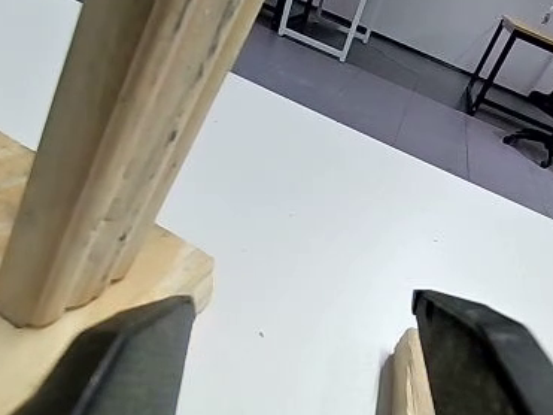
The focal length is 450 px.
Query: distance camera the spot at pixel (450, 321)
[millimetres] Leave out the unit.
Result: 78
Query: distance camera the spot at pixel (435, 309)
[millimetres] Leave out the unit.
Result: 85
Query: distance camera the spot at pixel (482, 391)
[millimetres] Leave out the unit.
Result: 64
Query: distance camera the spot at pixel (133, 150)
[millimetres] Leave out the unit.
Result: 104
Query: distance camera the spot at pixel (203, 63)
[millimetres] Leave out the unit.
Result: 104
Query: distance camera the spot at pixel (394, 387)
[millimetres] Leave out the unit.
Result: 164
